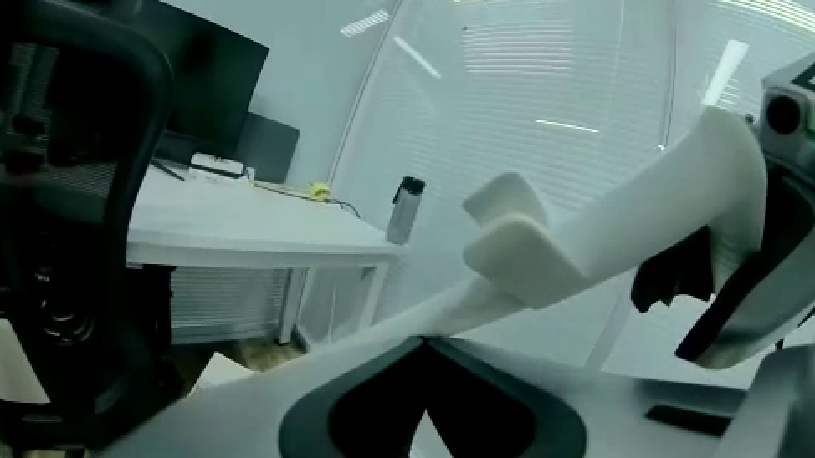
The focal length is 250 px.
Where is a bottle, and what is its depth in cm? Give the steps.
Location: (405, 206)
Edges: (393, 243), (413, 178)
Span in pixels = sqrt((413 - 393)**2 + (243 - 178)**2) = 68 px
True span ~ 20.4 cm
Depth = focal length * true span / span in pixels = 250 * 20.4 / 68 = 75.0 cm
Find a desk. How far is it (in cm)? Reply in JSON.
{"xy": [250, 231], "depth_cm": 43.8}
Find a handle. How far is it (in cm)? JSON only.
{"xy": [635, 228], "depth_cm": 5.0}
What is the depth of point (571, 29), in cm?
60.6
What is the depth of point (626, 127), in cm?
51.5
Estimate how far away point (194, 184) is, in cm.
55.2
